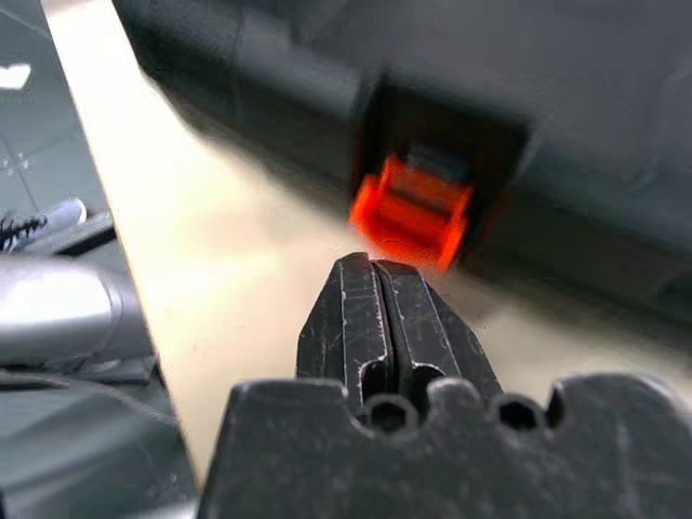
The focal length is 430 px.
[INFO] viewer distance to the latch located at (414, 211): 11.1 centimetres
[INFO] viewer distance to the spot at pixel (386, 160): 10.9 centimetres
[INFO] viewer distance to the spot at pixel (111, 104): 18.4 centimetres
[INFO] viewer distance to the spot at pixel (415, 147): 10.4 centimetres
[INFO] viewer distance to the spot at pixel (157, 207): 16.0 centimetres
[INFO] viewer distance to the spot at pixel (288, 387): 5.5 centimetres
